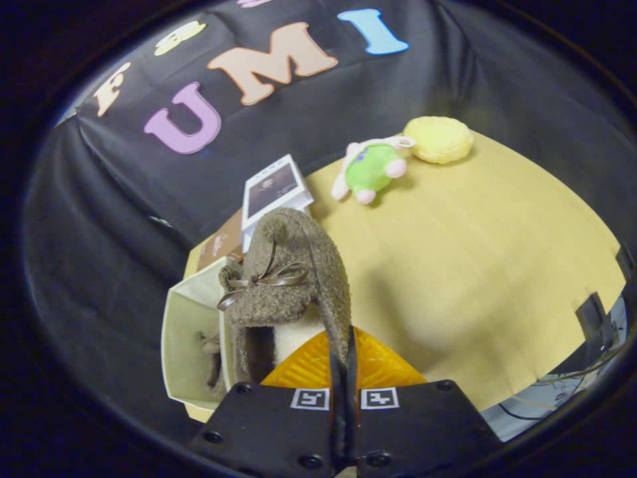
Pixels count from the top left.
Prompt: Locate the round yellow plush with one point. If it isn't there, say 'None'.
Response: (439,140)

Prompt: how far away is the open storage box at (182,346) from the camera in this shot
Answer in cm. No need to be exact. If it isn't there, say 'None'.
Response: Around 30 cm.

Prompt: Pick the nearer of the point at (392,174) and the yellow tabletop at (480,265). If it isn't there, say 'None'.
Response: The yellow tabletop at (480,265).

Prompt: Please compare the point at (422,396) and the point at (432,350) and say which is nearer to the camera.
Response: The point at (422,396).

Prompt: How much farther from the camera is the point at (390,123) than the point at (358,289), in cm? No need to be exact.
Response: Around 35 cm.

